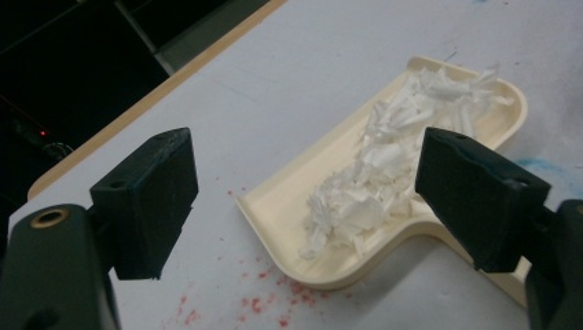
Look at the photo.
> At what distance from the camera does the point at (195, 213) appear?
0.233 m.
> What distance separates the point at (72, 13) from the camera?
1.341 m.
> What's the z-distance of the point at (230, 299) from the camera?
0.177 m.
> Has the point at (278, 26) got more than 0.7 m of space between it and the camera?
No.
> Between the point at (198, 44) and the point at (195, 213), how far is it?
1.612 m.
